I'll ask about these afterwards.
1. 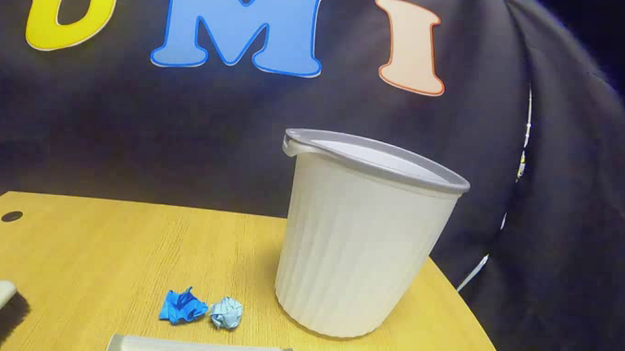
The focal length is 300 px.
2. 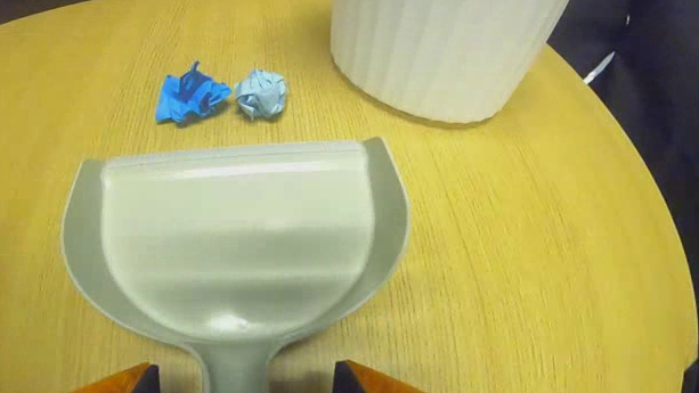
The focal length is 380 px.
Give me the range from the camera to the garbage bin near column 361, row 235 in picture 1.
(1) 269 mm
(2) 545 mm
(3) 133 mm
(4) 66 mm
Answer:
1
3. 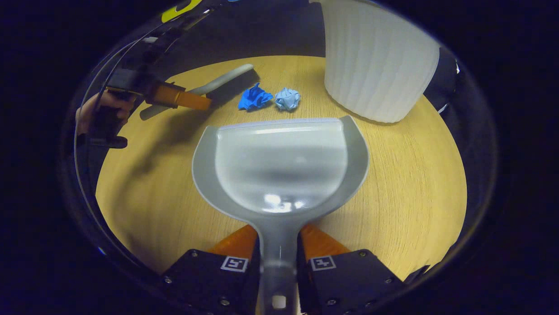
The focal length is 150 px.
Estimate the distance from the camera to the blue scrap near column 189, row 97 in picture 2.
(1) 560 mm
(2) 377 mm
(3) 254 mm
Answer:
3
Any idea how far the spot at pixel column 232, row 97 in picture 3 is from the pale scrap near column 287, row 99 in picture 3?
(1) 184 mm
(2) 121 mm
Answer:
2
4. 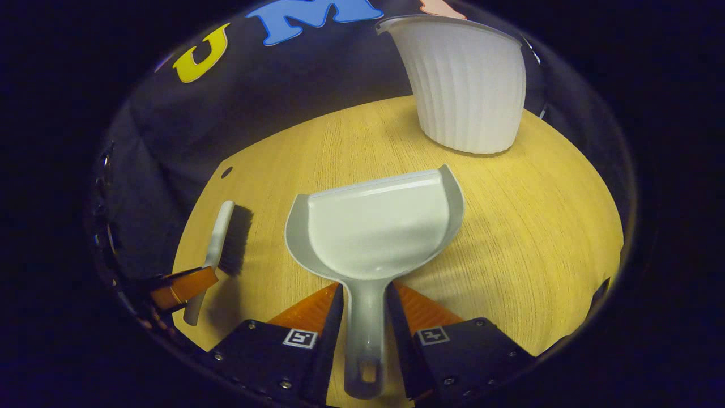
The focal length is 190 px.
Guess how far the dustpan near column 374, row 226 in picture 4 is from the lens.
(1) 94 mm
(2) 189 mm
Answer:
2
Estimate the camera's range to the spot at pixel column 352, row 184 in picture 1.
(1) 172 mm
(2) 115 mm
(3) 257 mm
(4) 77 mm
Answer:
3
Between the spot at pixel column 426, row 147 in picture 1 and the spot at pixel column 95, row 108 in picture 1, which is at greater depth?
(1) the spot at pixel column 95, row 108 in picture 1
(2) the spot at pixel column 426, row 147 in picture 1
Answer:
2
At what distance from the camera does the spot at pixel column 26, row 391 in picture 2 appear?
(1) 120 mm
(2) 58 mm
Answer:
1
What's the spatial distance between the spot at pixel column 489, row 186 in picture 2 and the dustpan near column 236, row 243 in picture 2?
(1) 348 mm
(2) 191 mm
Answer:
2
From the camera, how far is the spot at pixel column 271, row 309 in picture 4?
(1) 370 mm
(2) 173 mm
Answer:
2
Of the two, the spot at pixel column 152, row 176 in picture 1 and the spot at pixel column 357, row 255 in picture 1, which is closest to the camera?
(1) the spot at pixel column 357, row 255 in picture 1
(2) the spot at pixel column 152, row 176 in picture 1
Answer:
1
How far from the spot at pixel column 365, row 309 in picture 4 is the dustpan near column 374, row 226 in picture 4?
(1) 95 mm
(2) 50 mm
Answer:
1
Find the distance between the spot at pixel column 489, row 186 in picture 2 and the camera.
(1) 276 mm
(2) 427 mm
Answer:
1
